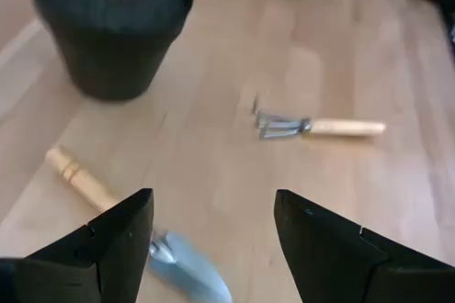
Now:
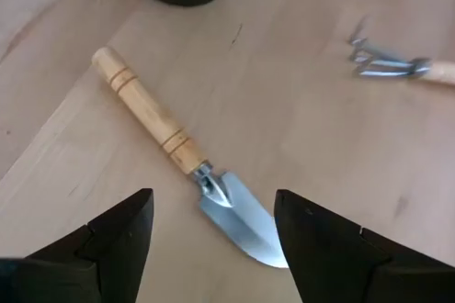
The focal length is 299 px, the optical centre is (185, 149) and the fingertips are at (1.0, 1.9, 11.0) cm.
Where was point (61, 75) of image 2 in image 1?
[16, 175]
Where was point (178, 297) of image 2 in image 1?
out of view
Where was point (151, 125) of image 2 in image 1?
[99, 202]
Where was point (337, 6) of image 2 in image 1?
[239, 86]
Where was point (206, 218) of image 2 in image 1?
[154, 277]
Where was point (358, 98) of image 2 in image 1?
[265, 156]
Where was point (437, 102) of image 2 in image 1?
[326, 150]
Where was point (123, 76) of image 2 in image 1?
[72, 168]
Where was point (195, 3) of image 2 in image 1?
[127, 98]
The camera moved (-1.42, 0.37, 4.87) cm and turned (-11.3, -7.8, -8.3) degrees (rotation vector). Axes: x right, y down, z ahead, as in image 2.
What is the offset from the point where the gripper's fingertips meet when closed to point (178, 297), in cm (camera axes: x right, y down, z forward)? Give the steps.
Match in image 1: out of view, so can't triangulate
Depth by eye ≈ 17.3 cm
Right of the camera = (x - centre x) * depth / focal length = (178 - 185) * 17.3 / 299 = -0.4 cm
Down from the camera = (y - centre y) * depth / focal length = (297 - 149) * 17.3 / 299 = 8.6 cm
Offset = (right, down, depth) - fingertips = (-0.4, 8.6, 17.3) - (1.0, 1.9, 11.0) = (-1.4, 6.7, 6.3) cm
Would closing now pinch that exact spot? no
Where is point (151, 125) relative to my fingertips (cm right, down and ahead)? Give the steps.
Match in image 1: (99, 202)
Lens distortion: small
Without the rotation = (99, 202) rotated by (11.3, 7.8, 8.3) degrees = (140, 132)
Shift in x = 140 - 151 = -11 px
Pixels from centre = 140 - 185 = -45 px
Depth = (focal length * move right - pixels from centre * move ahead) / shift = (299 * (-1.42) - (-45) * 4.87) / (-11) = (-424.58 - (-219.15)) / (-11) = -205.43 / (-11) = 18.7 cm
Right of the camera = (x - centre x) * depth / focal length = (151 - 185) * 18.7 / 299 = -2.1 cm
Down from the camera = (y - centre y) * depth / focal length = (125 - 149) * 18.7 / 299 = -1.5 cm
Offset = (right, down, depth) - fingertips = (-2.1, -1.5, 18.7) - (1.0, 1.9, 11.0) = (-3.1, -3.4, 7.7) cm
Would closing now pinch that exact spot? no
